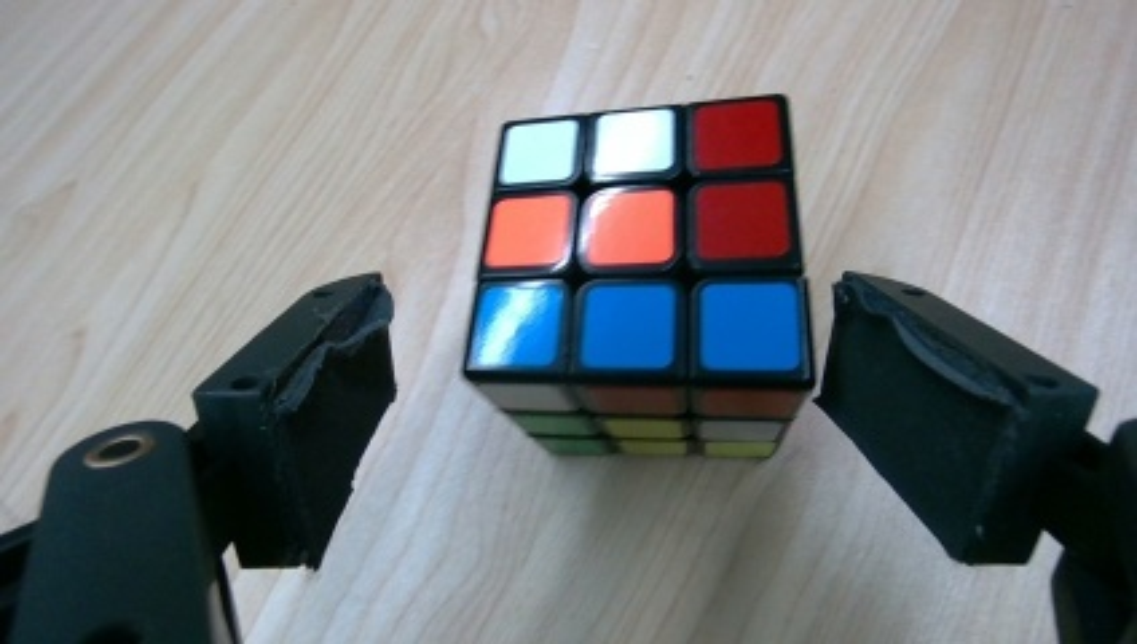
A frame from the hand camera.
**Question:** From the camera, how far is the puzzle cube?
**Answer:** Roughly 0.092 m

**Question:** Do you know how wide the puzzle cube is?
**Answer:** Roughly 0.054 m

